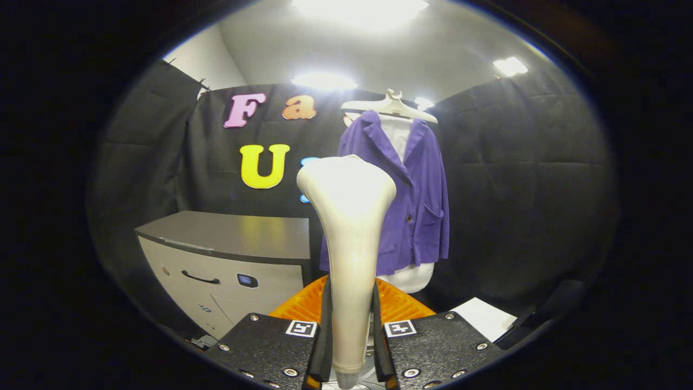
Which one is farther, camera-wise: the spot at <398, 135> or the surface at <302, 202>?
surface at <302, 202>

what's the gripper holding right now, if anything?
it's holding a white handheld thing with a long handle and a wider head, maybe a garment steamer.

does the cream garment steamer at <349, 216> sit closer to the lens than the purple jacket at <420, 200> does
yes

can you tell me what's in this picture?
a gripper holds up a white long-handled device in front of a purple jacket on a white hanger, with a cabinet to the left and colourful letters on a black cloth backdrop.

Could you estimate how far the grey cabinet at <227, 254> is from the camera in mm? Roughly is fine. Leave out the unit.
264

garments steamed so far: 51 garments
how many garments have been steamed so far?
51 garments

